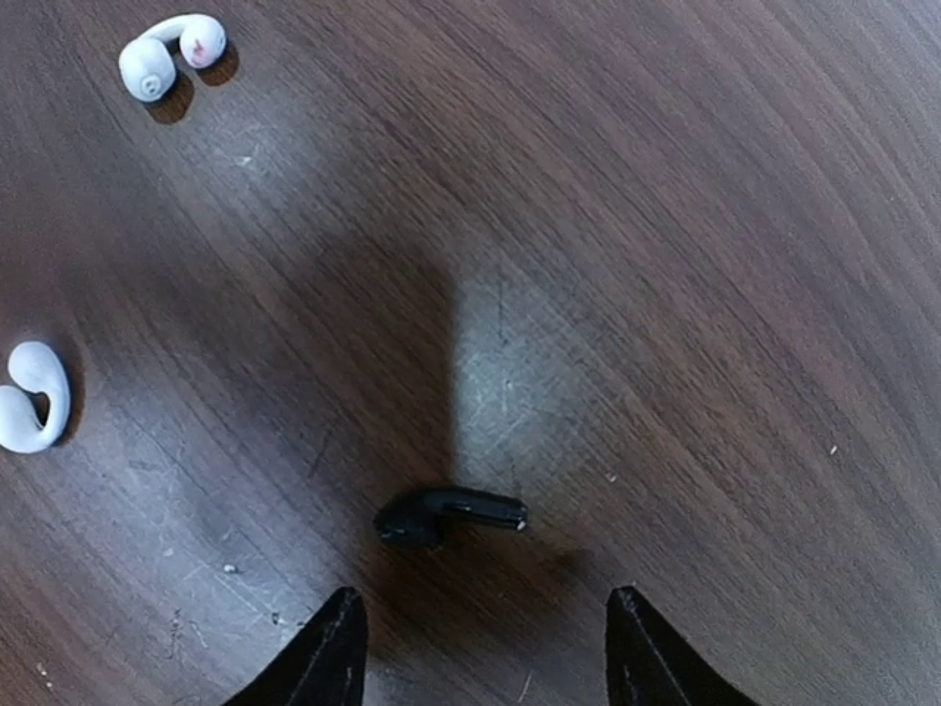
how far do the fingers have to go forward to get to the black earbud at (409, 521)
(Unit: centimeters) 1.6
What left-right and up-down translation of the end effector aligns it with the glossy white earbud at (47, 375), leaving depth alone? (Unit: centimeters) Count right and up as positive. -10.5, 4.6
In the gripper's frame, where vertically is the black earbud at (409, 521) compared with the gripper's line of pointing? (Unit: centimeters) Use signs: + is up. 1.3
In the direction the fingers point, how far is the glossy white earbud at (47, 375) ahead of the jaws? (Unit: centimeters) 1.6
